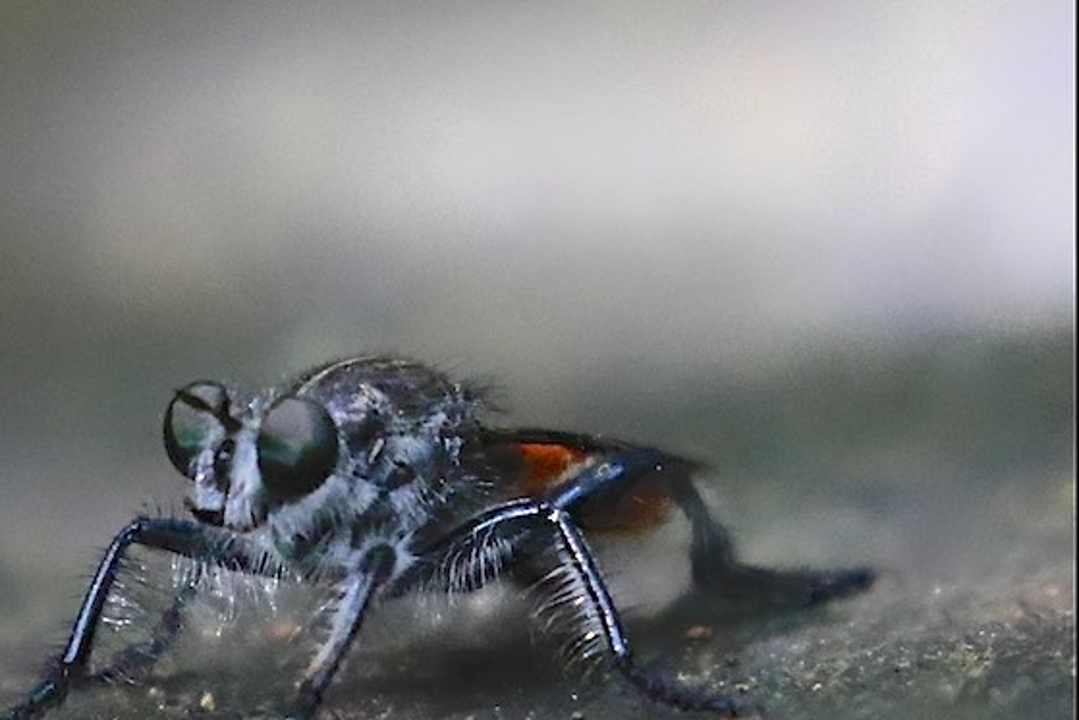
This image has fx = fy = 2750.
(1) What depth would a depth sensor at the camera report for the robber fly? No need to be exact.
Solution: 5cm
